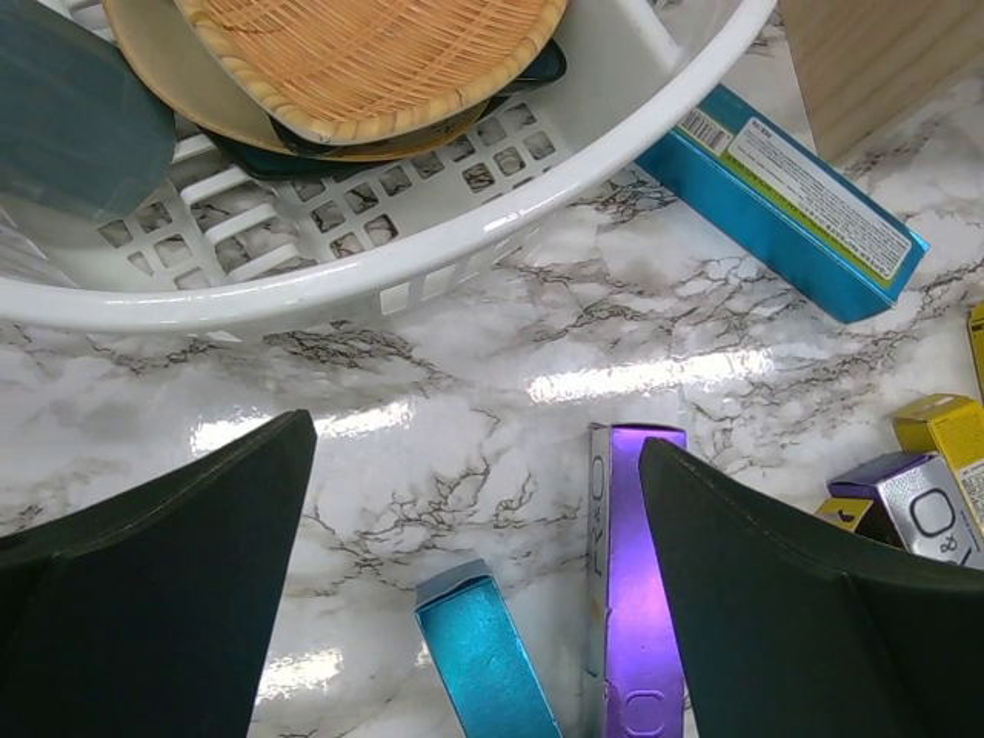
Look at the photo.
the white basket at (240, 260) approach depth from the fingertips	180 millimetres
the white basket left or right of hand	left
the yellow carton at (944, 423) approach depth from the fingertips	118 millimetres
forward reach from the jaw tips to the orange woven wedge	193 millimetres
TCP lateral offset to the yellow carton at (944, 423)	265 millimetres to the right
